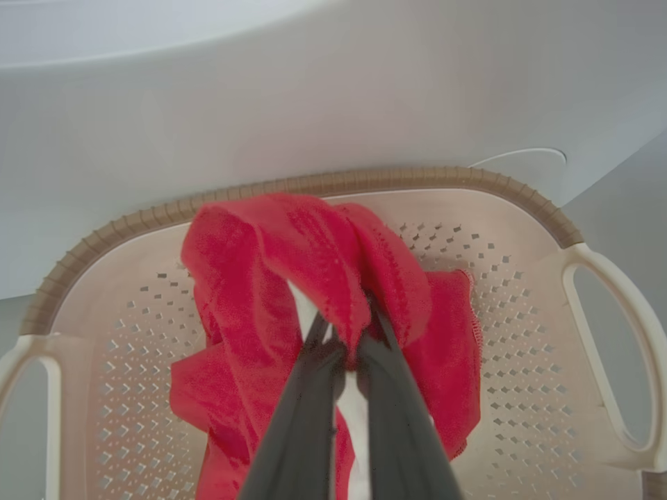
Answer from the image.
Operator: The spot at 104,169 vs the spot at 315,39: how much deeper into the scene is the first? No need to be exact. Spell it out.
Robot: five centimetres
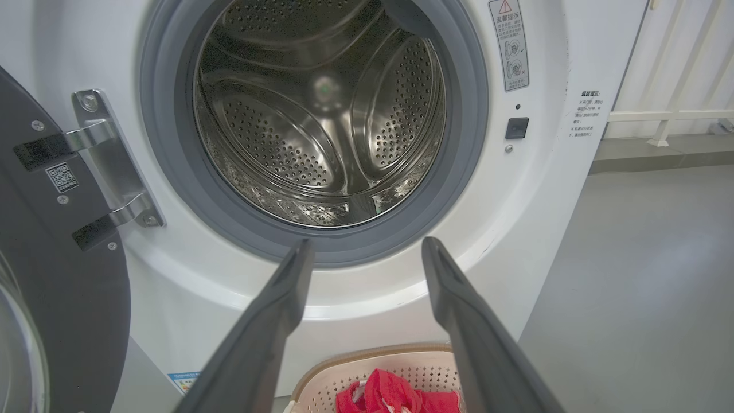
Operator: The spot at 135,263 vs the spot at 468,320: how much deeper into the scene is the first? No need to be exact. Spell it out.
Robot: twenty-six centimetres
